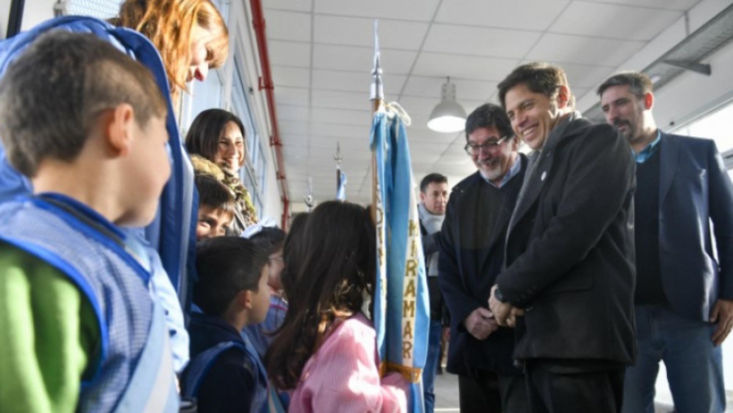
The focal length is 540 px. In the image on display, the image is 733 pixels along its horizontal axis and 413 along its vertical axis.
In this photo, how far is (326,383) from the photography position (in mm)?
959

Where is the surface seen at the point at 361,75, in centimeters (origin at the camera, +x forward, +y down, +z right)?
(508, -122, -5)

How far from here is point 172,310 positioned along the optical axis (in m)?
0.69

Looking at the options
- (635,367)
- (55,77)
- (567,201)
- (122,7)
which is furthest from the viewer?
(635,367)

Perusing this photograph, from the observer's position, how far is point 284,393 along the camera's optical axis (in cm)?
117

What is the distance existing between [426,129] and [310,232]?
552 centimetres

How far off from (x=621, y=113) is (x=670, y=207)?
400 mm

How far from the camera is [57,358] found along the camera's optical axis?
0.48m

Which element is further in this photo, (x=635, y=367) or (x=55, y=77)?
(x=635, y=367)

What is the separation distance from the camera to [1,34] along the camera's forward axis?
103 centimetres

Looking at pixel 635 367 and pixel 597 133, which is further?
pixel 635 367

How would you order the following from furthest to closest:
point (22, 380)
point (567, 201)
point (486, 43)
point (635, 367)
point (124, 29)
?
point (486, 43), point (635, 367), point (567, 201), point (124, 29), point (22, 380)

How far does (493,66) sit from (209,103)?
2.63 metres

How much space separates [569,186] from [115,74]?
45.1 inches

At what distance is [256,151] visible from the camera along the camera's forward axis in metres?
5.52

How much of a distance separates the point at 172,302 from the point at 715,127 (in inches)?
187

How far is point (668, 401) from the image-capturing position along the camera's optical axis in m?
3.53

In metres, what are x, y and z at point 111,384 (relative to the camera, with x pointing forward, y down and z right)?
(0.53, 0.17, -0.25)

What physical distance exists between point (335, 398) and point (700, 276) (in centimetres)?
127

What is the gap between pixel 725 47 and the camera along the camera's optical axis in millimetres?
3943

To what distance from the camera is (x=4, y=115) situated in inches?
22.0

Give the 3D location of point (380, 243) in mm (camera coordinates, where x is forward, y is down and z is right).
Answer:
(1052, 72, 28)

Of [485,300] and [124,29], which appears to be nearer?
[124,29]
